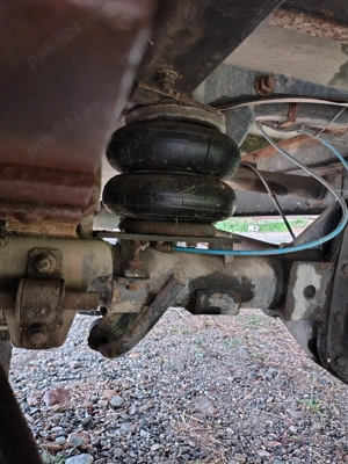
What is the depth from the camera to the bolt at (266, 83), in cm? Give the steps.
Edges: (254, 85), (275, 85)
Physical size across the view ≈ 3.3 cm
Size in the image = 275 - 254 = 21 px
Focal length ≈ 330 px
Depth = focal length · physical size / size in the image = 330 · 3.3 / 21 = 51.9 cm
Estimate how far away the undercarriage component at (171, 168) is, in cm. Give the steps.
Edges: (106, 156), (240, 156)
Physical size across the view ≈ 17.1 cm
Size in the image = 240 - 106 = 134 px
Depth = focal length · physical size / size in the image = 330 · 17.1 / 134 = 42.1 cm
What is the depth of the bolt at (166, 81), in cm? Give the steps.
Edges: (168, 68), (168, 93)
Physical size across the view ≈ 2.8 cm
Size in the image = 93 - 68 = 25 px
Depth = focal length · physical size / size in the image = 330 · 2.8 / 25 = 37.0 cm
